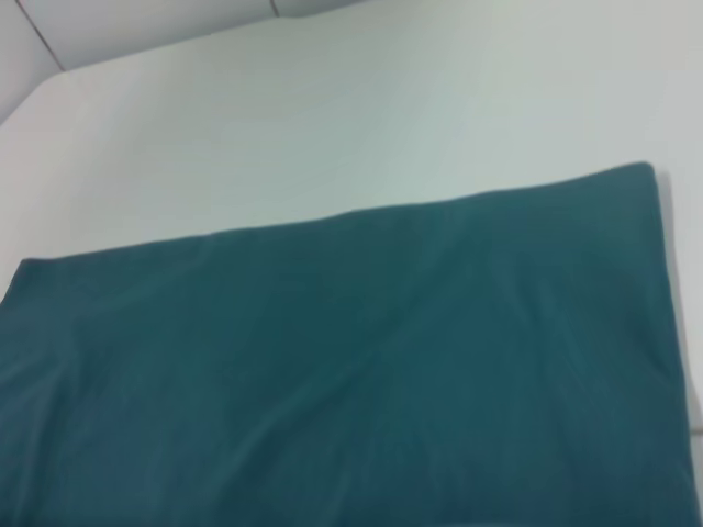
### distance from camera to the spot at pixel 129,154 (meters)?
Its depth is about 0.72 meters.

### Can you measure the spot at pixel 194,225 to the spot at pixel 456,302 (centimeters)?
About 27 centimeters apart.

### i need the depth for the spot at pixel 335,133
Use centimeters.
I'd estimate 61 centimeters.

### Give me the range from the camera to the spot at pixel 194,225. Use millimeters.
Close to 579 millimeters.

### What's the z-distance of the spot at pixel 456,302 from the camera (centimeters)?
Close to 41 centimeters.

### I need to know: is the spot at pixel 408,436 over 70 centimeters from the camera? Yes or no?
No

